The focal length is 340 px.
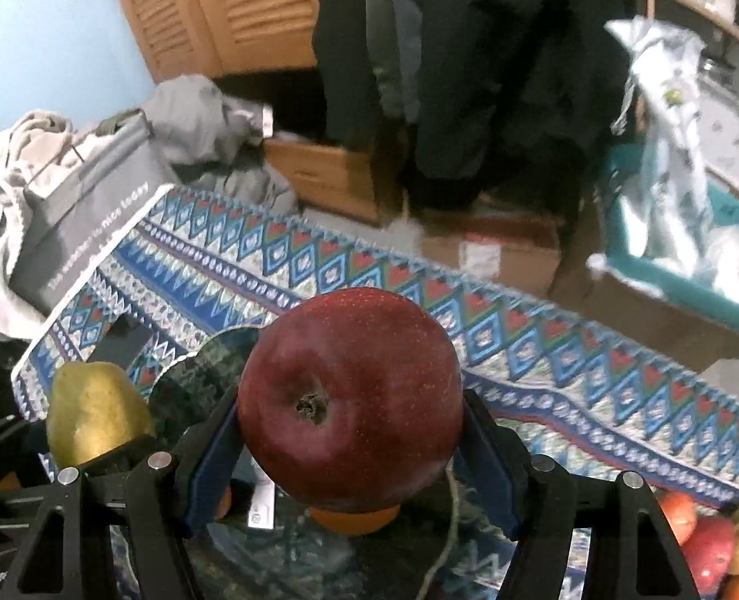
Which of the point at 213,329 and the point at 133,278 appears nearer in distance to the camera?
the point at 213,329

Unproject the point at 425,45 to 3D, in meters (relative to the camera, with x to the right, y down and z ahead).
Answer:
(0.074, -0.315, 0.332)

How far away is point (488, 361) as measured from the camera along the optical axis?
24.8cm

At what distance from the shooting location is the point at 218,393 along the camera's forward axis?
271 mm

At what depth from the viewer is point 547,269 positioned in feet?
1.894

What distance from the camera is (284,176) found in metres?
0.857

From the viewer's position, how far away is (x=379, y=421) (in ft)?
0.264

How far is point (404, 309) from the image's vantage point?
0.097 meters

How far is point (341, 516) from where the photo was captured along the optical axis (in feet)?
0.538

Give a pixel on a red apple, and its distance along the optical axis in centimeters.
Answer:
[352,400], 8.1 centimeters

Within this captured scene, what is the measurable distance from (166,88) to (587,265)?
89.3cm

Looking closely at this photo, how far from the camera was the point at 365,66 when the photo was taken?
425 mm

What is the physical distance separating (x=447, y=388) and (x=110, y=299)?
0.435 metres

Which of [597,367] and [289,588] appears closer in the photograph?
[289,588]

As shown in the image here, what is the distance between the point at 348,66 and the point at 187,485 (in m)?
0.549

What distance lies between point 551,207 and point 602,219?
27.9 cm

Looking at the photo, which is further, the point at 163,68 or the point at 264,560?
the point at 163,68

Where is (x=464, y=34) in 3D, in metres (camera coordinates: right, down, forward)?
(0.113, -0.302, 0.291)
